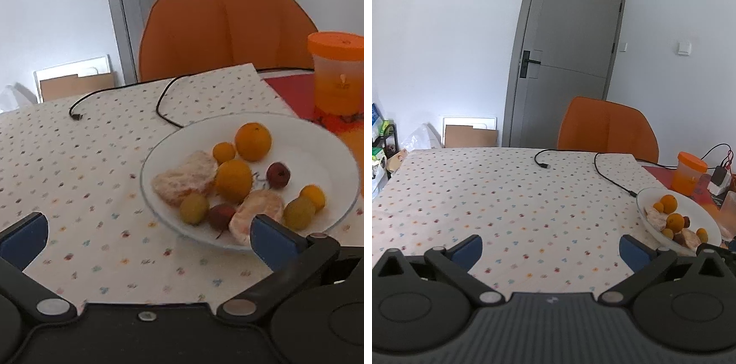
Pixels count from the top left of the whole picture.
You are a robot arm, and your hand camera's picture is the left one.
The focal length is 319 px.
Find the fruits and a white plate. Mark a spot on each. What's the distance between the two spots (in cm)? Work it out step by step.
Fruits: pixel (232, 180), depth ~ 26.4 cm
White plate: pixel (330, 157), depth ~ 27.2 cm
Offset across the image ~ 10.6 cm
Depth offset = 27.2 - 26.4 = 0.8 cm
Straight-line distance = sqrt(offset across the image**2 + depth offset**2) = sqrt(10.6**2 + 0.8**2) = 10.6 cm
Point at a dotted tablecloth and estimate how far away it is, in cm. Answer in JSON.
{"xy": [53, 165], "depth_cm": 39.7}
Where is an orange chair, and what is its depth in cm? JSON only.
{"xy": [228, 29], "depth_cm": 75.3}
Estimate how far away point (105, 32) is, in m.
1.667
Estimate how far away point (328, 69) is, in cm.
37.1
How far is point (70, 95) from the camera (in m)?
1.737
